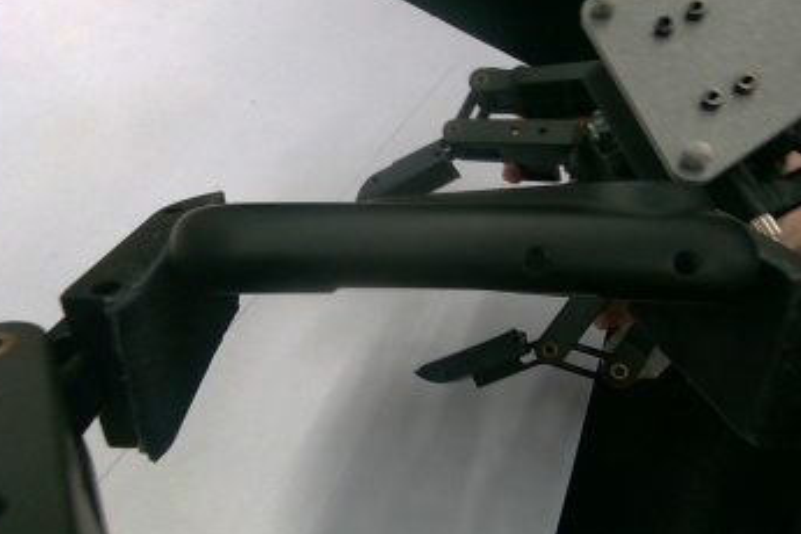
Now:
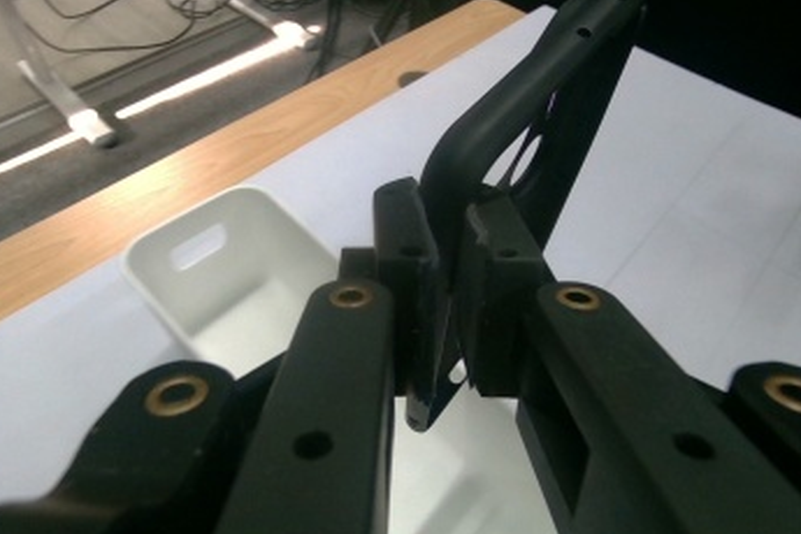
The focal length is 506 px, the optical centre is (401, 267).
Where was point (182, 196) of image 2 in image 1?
out of view
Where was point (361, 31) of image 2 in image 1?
out of view
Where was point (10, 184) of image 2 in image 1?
out of view
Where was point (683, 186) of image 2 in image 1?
[376, 151]
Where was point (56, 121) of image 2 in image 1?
out of view
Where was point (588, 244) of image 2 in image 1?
hidden
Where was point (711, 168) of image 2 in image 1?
[414, 123]
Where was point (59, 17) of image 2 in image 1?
out of view
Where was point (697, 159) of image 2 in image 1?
[398, 112]
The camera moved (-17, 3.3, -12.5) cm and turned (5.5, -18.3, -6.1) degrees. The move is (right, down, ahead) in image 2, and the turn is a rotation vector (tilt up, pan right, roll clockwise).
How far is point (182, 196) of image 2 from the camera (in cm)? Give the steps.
Same point in image 1: out of view, so can't triangulate
Estimated depth ≈ 47.4 cm
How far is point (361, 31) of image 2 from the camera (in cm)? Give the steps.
Same point in image 1: out of view, so can't triangulate
Estimated depth ≈ 189.2 cm
